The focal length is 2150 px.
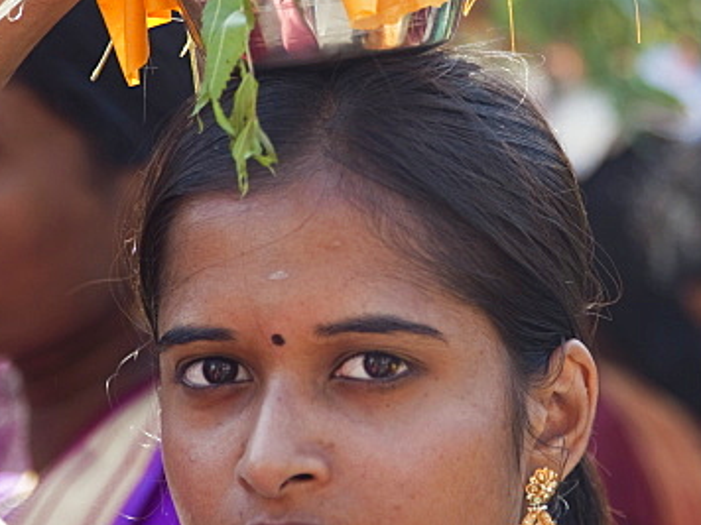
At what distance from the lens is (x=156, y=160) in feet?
6.17

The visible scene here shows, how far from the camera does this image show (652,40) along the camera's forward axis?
420cm

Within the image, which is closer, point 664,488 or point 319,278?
point 319,278

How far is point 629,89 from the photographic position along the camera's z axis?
13.9ft

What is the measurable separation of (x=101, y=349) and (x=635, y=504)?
1653 millimetres

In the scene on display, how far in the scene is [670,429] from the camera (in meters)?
3.95

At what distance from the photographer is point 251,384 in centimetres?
173

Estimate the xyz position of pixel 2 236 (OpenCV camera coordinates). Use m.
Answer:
(-0.38, -0.03, 2.38)

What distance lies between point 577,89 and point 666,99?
19 centimetres

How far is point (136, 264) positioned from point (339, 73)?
0.28 m

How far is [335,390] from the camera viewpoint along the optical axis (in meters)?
1.70

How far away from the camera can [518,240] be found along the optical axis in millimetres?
1777

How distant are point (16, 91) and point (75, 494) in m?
0.45

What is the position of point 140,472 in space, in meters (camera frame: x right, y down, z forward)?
(-0.22, 0.22, 2.29)

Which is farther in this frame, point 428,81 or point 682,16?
point 682,16

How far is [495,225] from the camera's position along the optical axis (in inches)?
69.2

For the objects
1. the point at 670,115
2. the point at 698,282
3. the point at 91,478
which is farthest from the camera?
the point at 670,115

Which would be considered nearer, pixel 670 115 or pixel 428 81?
pixel 428 81

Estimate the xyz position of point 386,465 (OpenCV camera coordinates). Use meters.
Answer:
(0.03, 0.16, 1.67)

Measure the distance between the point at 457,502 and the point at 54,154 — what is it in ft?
2.89

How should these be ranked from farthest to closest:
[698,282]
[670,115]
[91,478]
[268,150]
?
[670,115] > [698,282] > [91,478] > [268,150]

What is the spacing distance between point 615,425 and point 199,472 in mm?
2211

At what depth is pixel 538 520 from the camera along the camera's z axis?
1783mm
